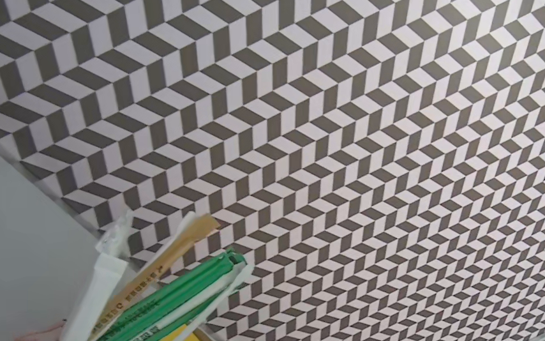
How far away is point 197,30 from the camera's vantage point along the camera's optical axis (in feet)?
1.849

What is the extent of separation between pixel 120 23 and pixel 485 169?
476mm

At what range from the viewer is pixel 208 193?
2.112ft

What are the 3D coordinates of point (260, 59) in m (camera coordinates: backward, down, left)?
(-0.573, -0.116, 0.004)

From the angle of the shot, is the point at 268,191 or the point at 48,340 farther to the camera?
the point at 268,191

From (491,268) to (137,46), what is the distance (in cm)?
60.0

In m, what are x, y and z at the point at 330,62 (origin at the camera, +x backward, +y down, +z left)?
(-0.571, -0.121, -0.076)

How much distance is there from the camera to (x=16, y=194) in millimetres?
566

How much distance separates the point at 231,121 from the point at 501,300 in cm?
58.2

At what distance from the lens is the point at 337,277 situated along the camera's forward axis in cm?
71.1

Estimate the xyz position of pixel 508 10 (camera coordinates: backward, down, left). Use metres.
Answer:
(-0.530, -0.198, -0.295)

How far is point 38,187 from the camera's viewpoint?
0.594 meters

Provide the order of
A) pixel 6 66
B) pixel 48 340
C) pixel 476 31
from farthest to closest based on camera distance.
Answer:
1. pixel 6 66
2. pixel 476 31
3. pixel 48 340

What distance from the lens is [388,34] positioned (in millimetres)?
553

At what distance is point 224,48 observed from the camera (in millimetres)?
571

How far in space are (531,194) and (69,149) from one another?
2.090 ft

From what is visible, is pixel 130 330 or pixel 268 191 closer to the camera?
pixel 130 330

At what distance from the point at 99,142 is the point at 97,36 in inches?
4.27

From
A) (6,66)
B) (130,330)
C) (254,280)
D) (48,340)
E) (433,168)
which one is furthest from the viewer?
(254,280)

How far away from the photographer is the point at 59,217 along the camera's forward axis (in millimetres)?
595

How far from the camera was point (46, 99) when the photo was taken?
597 mm

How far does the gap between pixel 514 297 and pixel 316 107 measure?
1.756 feet
